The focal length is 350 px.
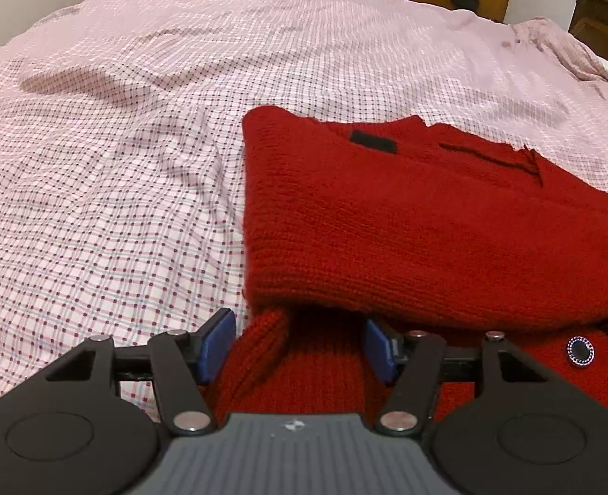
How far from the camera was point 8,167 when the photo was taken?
0.207m

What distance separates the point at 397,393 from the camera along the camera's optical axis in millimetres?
72

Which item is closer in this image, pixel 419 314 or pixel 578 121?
pixel 419 314

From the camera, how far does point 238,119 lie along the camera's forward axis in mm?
272

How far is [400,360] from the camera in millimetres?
101

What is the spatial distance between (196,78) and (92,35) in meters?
0.311

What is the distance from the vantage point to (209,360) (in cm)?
10.4

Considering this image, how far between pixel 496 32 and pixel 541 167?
42.18 inches

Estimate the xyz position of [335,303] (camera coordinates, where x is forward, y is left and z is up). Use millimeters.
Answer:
(137, -12, -22)

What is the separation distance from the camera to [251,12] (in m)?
0.550

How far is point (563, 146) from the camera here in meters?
0.362

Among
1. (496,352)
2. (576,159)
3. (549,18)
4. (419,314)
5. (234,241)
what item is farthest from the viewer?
(549,18)

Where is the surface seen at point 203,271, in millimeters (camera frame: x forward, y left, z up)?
(178, 52, -13)

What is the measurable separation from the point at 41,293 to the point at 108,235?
2.14 inches

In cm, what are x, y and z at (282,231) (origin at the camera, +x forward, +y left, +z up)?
(15.5, 1.0, 0.7)

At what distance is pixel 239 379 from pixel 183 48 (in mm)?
409

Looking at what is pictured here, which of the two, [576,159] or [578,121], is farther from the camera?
[578,121]

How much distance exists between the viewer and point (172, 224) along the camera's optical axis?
19.2 centimetres

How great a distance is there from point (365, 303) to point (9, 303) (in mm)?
189

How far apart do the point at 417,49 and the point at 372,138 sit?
364 mm

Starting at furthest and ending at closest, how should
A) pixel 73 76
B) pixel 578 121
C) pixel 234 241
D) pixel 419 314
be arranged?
pixel 578 121 > pixel 73 76 > pixel 234 241 > pixel 419 314

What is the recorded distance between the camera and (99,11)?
555 millimetres
